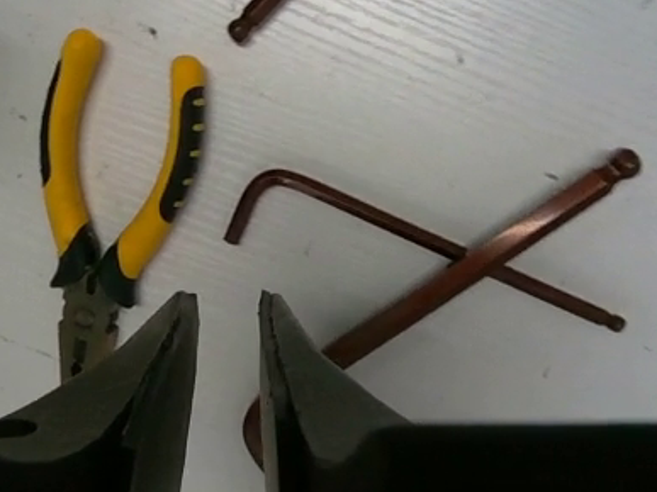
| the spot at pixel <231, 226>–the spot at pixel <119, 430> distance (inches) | 6.9 |
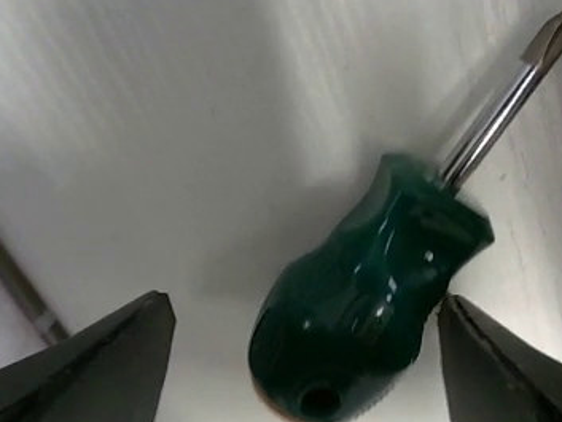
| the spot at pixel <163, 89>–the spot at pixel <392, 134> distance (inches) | 1.9 |
